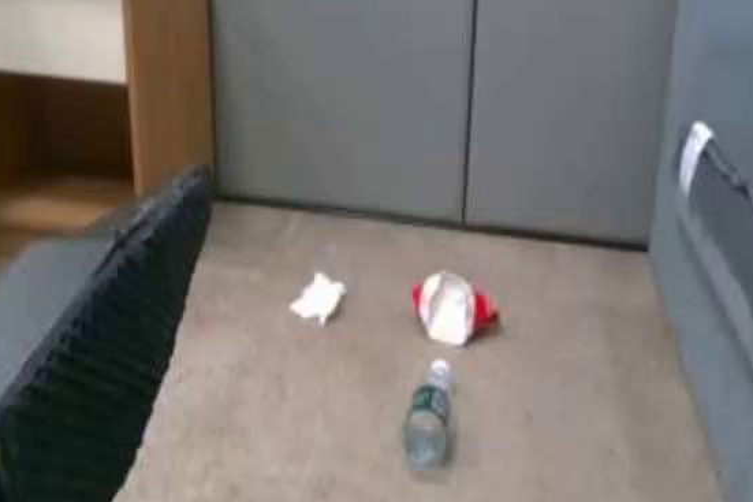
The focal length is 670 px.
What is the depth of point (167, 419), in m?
0.842
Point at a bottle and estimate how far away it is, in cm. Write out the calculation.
Pixel: (429, 409)
Opposite edges: (424, 470), (431, 363)
Size in the image = sqrt((431 - 424)^2 + (470 - 363)^2) = 107 px
Physical size ≈ 13.7 cm
Depth = focal length * physical size / size in the image = 670 * 13.7 / 107 = 85.8 cm
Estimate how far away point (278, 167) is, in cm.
146.6
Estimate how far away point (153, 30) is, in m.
1.167
